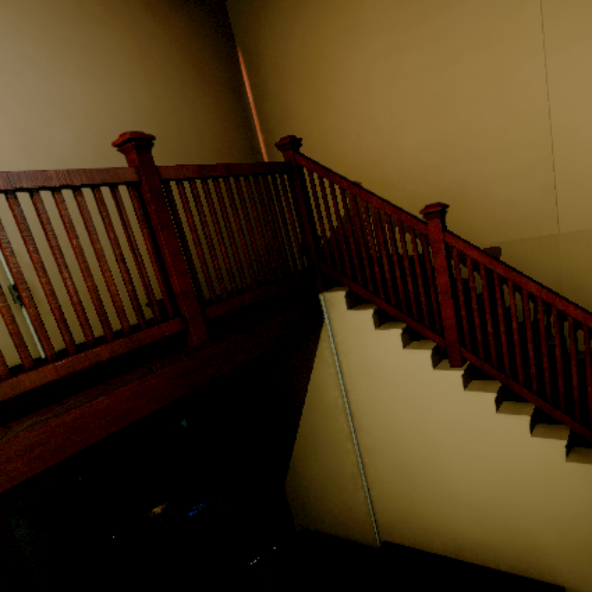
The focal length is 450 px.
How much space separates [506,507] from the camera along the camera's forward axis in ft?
9.13

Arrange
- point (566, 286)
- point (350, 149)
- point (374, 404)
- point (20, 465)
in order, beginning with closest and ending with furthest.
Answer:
point (20, 465), point (374, 404), point (566, 286), point (350, 149)

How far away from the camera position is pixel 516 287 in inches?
150

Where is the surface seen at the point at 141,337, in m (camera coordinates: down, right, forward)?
(0.21, -0.73, 2.25)

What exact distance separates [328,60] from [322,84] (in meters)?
0.20

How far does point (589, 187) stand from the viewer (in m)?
3.31

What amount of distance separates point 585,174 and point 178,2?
3.90 meters

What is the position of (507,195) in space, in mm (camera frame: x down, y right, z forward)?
(-843, 1812, 3700)

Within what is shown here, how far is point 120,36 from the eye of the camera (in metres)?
4.07

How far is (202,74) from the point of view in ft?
15.4

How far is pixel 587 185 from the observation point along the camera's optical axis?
10.9 ft

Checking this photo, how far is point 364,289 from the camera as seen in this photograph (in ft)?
10.3

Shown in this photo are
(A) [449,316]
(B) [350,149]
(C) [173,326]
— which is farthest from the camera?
(B) [350,149]

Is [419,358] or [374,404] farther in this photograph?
[374,404]

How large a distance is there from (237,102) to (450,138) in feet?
7.58

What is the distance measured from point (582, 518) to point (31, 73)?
4.74 metres

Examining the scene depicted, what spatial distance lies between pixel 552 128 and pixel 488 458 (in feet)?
8.41

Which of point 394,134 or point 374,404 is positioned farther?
point 394,134

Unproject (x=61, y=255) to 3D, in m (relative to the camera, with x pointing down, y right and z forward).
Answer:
(-0.16, -0.97, 2.06)

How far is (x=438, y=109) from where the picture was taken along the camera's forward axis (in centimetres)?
391

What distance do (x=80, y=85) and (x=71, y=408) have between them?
280 centimetres

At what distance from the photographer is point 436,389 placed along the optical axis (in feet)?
9.51

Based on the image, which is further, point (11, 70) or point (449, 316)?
point (11, 70)
